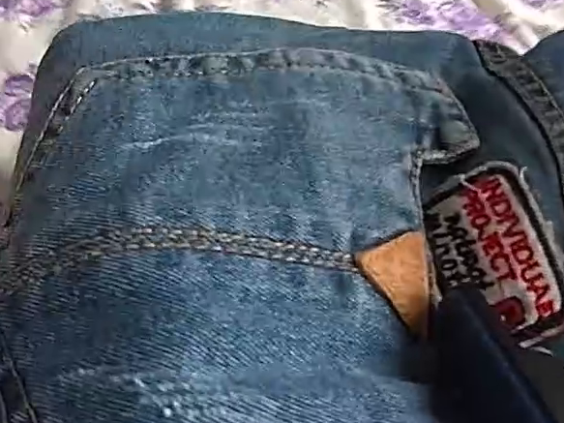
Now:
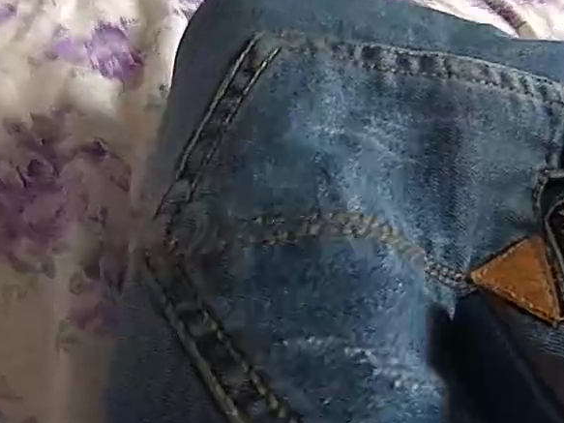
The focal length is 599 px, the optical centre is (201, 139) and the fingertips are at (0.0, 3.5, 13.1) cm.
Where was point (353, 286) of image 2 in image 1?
[130, 305]
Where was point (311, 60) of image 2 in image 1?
[127, 84]
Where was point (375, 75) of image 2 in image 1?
[204, 79]
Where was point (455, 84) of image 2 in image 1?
[295, 71]
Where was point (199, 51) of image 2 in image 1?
[40, 96]
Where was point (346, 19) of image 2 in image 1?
[172, 37]
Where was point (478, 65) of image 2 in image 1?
[322, 53]
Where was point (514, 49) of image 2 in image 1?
[365, 39]
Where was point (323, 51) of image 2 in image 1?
[141, 73]
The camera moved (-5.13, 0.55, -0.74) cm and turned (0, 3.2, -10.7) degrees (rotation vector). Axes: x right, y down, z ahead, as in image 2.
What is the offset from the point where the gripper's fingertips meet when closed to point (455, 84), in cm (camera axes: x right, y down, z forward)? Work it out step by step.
Same point in image 1: (295, 71)
Lens distortion: too large to triangulate
Estimated depth ≈ 13.8 cm
Right of the camera ≈ 6.3 cm
Down from the camera ≈ -1.4 cm
From the fingertips = (right, down, depth) − fingertips = (6.3, -1.4, 13.8) − (0.0, 3.5, 13.1) = (6.3, -4.9, 0.7) cm
Between the fingers? no
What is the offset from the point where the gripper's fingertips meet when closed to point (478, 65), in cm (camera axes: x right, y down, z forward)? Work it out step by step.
Same point in image 1: (322, 53)
Lens distortion: too large to triangulate
Estimated depth ≈ 14.2 cm
Right of the camera ≈ 7.1 cm
Down from the camera ≈ -1.9 cm
From the fingertips = (right, down, depth) − fingertips = (7.1, -1.9, 14.2) − (0.0, 3.5, 13.1) = (7.1, -5.4, 1.1) cm
Between the fingers? no
